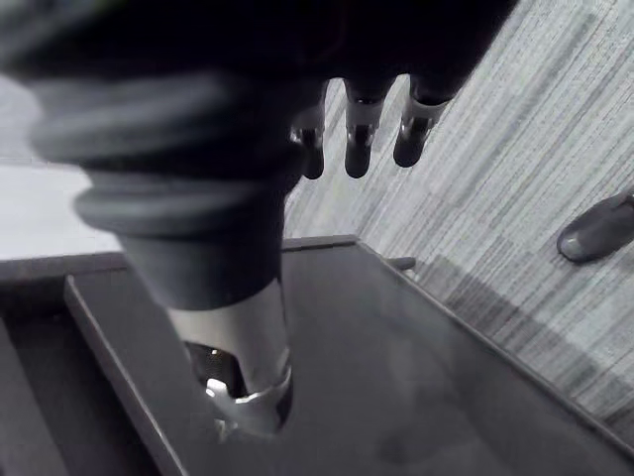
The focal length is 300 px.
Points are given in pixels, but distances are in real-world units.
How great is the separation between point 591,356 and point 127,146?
0.723 metres

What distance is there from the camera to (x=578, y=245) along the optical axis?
477mm

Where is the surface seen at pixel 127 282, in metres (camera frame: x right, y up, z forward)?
(-0.113, -0.021, 0.186)

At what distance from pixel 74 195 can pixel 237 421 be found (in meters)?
1.113

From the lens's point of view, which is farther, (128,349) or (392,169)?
(392,169)

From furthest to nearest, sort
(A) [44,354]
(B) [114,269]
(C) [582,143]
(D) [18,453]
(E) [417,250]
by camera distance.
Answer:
(E) [417,250]
(C) [582,143]
(B) [114,269]
(A) [44,354]
(D) [18,453]

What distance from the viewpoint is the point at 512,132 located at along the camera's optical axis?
1.813 feet

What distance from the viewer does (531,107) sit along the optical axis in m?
0.533

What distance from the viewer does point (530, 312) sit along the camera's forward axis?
0.556 m

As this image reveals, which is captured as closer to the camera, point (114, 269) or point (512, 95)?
point (114, 269)

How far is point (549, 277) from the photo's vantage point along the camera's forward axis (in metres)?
0.535

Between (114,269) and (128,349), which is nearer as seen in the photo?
(128,349)

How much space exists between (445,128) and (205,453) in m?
0.680

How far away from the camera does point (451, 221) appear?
0.626 meters

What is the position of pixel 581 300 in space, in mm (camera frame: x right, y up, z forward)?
(475, -91, 510)

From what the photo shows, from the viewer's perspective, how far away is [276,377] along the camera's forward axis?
0.077 meters

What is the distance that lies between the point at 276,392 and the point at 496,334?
660 mm

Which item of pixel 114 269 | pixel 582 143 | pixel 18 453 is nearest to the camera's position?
pixel 18 453

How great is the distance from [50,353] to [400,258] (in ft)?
2.112

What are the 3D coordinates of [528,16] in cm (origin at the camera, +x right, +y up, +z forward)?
(39.8, 42.0, 52.6)

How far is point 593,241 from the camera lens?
1.515 feet

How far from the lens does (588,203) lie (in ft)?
1.636

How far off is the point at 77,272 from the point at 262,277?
166 millimetres
